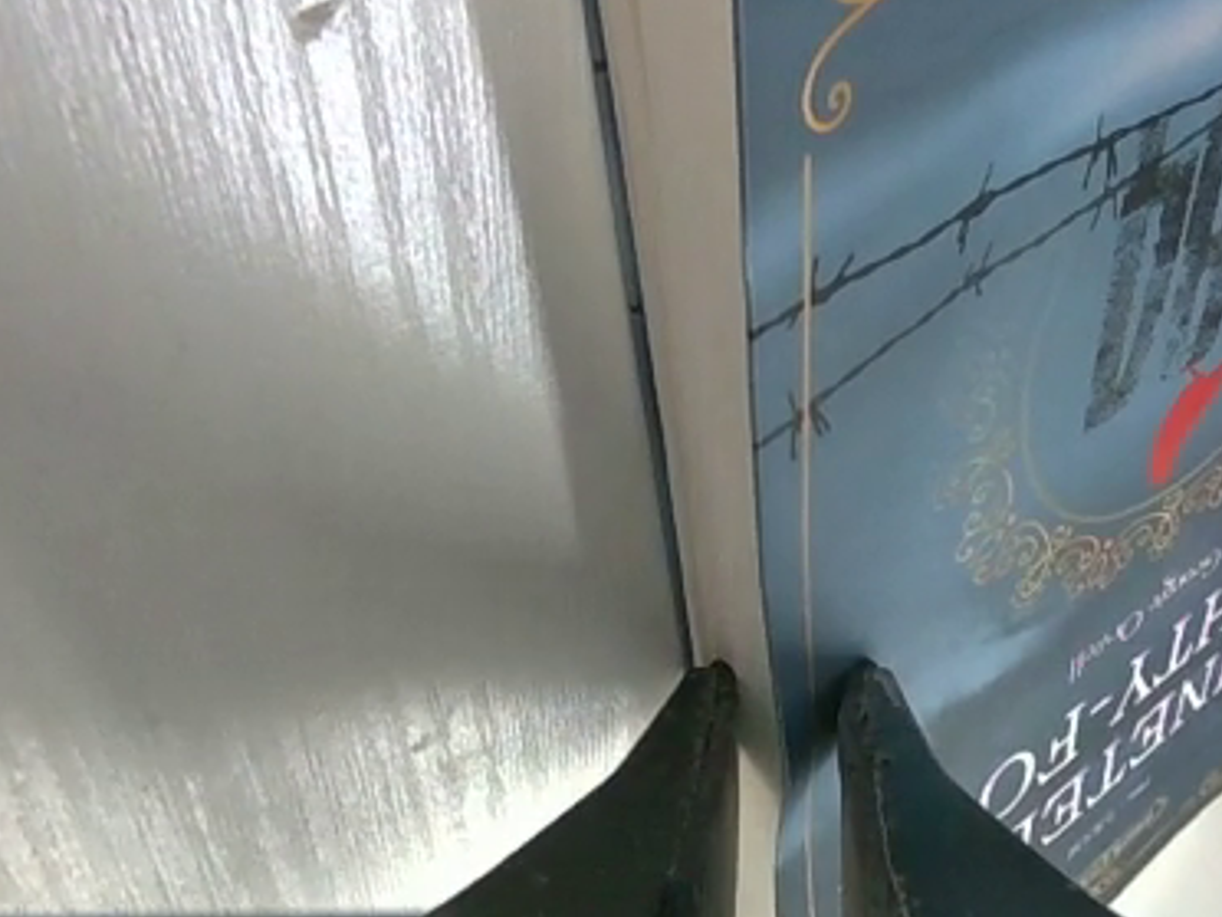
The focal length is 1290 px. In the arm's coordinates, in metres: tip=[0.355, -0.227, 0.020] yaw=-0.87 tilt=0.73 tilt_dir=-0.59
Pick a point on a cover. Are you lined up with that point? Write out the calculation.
Cover: pixel (1141, 57)
Spot straight below the gripper: (739, 665)
Gap right in the image ≈ 0.035 m
Gap up in the image ≈ 0.069 m
Image right, in the arm's axes = (cos(yaw), sin(yaw)) = (cos(-0.87), sin(-0.87)) = (0.645, -0.764)
Image up, in the arm's axes = (-sin(yaw), cos(yaw)) = (0.764, 0.645)
Move = gap right × image right + gap up × image up = 0.035 × (0.645, -0.764) + 0.069 × (0.764, 0.645) = (0.075, 0.018) m
New position = tip + move = (0.355, -0.227) + (0.075, 0.018) = (0.430, -0.209) m
Distance to move = √(0.075² + 0.018²) = 0.077 m
Lined up (within 0.02 m)? 0.077 ≥ 0.02, so no
